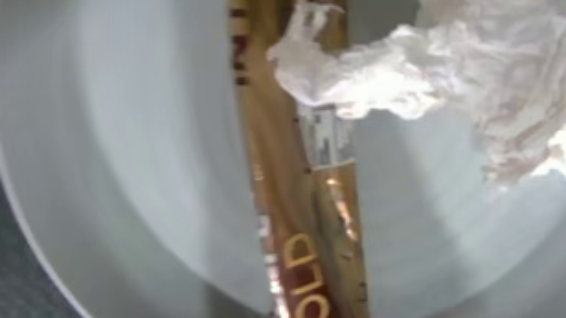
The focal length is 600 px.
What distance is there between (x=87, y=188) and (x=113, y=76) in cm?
3.2

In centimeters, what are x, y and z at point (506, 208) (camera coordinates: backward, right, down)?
(-17.6, 6.7, 1.5)

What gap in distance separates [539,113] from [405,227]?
61 millimetres

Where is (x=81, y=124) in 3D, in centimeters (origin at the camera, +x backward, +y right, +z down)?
(-16.6, -5.5, -1.0)

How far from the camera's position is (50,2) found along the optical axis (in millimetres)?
151

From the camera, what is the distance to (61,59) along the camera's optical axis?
0.520 feet

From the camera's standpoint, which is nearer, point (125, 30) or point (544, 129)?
point (544, 129)

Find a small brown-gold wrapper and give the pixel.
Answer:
(305,223)

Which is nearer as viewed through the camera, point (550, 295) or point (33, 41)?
point (33, 41)

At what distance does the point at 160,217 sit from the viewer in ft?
0.58

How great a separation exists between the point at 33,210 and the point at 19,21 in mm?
48

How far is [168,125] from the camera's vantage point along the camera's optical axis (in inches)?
6.71

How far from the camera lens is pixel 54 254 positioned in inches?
6.29

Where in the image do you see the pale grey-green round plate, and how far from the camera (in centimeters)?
[107,113], 16.9 centimeters

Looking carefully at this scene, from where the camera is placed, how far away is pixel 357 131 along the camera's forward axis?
17.1 cm

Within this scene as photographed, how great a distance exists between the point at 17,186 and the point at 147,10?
57mm

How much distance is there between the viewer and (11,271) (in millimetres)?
181

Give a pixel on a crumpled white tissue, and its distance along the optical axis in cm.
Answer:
(511, 57), 12.8 cm

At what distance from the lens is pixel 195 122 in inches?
6.71

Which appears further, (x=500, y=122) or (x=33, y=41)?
(x=33, y=41)
